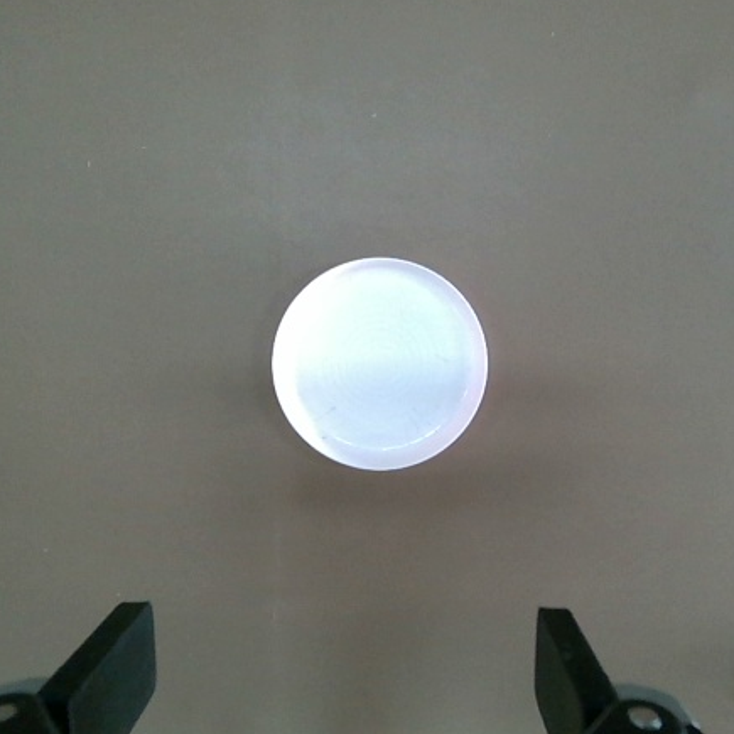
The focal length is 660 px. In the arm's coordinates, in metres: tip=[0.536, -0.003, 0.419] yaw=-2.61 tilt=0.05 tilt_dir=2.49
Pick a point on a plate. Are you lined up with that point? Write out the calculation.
Plate: at (380, 350)
Spot straight below the gripper: (368, 377)
Error right in the image: about 0.011 m
Error up in the image: about 0.023 m
Image right, in the arm's axes = (cos(yaw), sin(yaw)) = (cos(-2.61), sin(-2.61)) = (-0.862, -0.507)
Image up, in the arm's axes = (-sin(yaw), cos(yaw)) = (0.507, -0.862)
Move = error right * image right + error up * image up = 0.011 * (-0.862, -0.507) + 0.023 * (0.507, -0.862) = (0.002, -0.025) m
Target = tip + move = (0.536, -0.003) + (0.002, -0.025) = (0.538, -0.028) m
Distance to move = sqrt(0.002^2 + (-0.025)^2) = 0.025 m
Lined up (within 0.02 m)? 0.025 >= 0.02, so no
